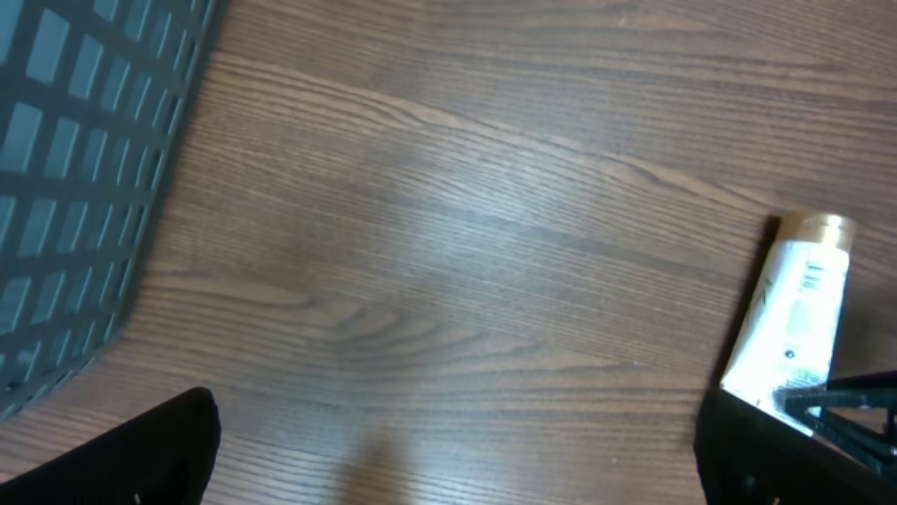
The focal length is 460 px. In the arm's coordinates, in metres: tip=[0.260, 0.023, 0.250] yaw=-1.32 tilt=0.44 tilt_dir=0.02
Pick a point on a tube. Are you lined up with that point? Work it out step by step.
Tube: pixel (779, 359)
Going straight down, the gripper lands at: (412, 289)
Offset right in the picture ~ 0.281 m
Offset up in the picture ~ -0.053 m
Picture right, in the arm's axes = (cos(yaw), sin(yaw)) = (cos(-1.32), sin(-1.32)) = (0.248, -0.969)
Picture up, in the arm's axes = (-sin(yaw), cos(yaw)) = (0.969, 0.248)
Move = offset right * picture right + offset up * picture up = 0.281 * (0.248, -0.969) + (-0.053) * (0.969, 0.248) = (0.018, -0.285) m
Target = tip + move = (0.260, 0.023) + (0.018, -0.285) = (0.278, -0.262) m
Length of the move = sqrt(0.018**2 + (-0.285)**2) = 0.286 m
Lined up (within 0.02 m)? 0.286 >= 0.02, so no
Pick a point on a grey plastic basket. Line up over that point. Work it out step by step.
Grey plastic basket: pixel (104, 58)
Going straight down, the gripper lands at: (412, 289)
Offset right in the picture ~ -0.141 m
Offset up in the picture ~ 0.117 m
Picture right, in the arm's axes = (cos(yaw), sin(yaw)) = (cos(-1.32), sin(-1.32)) = (0.248, -0.969)
Picture up, in the arm's axes = (-sin(yaw), cos(yaw)) = (0.969, 0.248)
Move = offset right * picture right + offset up * picture up = -0.141 * (0.248, -0.969) + 0.117 * (0.969, 0.248) = (0.078, 0.166) m
Target = tip + move = (0.260, 0.023) + (0.078, 0.166) = (0.338, 0.189) m
Length of the move = sqrt(0.078**2 + 0.166**2) = 0.183 m
Lined up already (within 0.02 m)? 0.183 >= 0.02, so no
